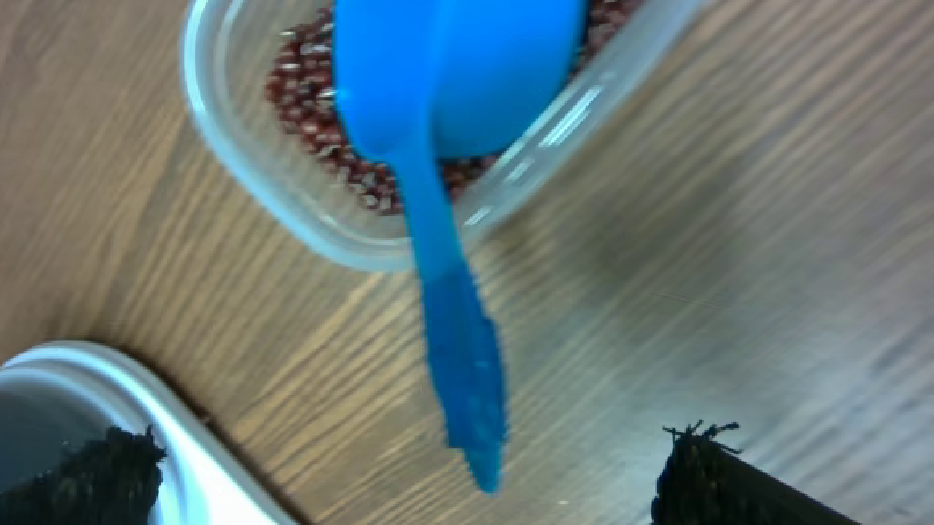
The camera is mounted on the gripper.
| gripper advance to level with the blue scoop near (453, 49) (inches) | 2.7 |
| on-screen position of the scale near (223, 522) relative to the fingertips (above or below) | below |
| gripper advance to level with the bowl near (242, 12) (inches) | 4.6 |
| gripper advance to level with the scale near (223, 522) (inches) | 4.8 |
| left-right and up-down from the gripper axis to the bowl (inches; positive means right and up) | [-2.2, +3.0] |
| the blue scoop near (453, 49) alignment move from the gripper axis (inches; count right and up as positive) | [+0.4, +2.6] |
